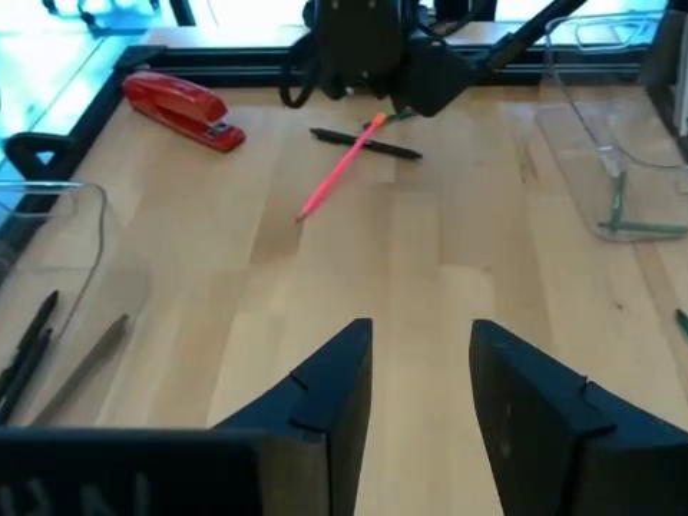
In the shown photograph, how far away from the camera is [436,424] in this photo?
0.353 metres

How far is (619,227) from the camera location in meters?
0.446

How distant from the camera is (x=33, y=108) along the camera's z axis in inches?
92.33

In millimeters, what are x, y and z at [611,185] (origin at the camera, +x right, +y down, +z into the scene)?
(292, -79, 484)

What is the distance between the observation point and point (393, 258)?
0.455m

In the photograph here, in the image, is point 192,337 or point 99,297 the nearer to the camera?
point 192,337

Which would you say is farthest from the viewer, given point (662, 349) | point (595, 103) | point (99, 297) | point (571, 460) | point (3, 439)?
point (595, 103)

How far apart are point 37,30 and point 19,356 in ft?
10.494

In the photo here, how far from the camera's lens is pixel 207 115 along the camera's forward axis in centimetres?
55.7

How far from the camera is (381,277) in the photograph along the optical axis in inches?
17.45

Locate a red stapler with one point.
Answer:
(184, 111)

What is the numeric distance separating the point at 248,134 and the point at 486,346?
1.833 ft

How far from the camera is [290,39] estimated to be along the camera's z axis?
0.697 metres

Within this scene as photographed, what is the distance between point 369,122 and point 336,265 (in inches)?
8.78

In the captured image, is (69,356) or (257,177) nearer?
(69,356)

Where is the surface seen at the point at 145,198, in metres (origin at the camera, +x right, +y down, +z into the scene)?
(-0.223, -0.067, 0.541)

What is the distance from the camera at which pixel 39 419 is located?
386mm

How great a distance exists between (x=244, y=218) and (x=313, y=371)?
0.448 m
